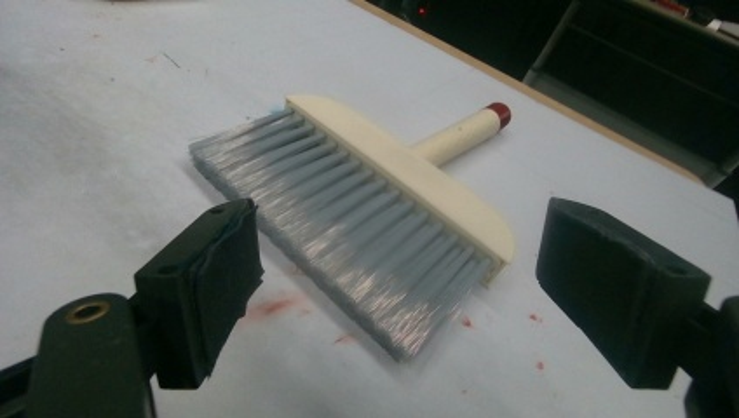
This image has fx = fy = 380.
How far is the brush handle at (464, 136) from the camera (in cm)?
27.1
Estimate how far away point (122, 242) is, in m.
0.157
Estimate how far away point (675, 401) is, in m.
0.181
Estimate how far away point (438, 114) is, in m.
0.324
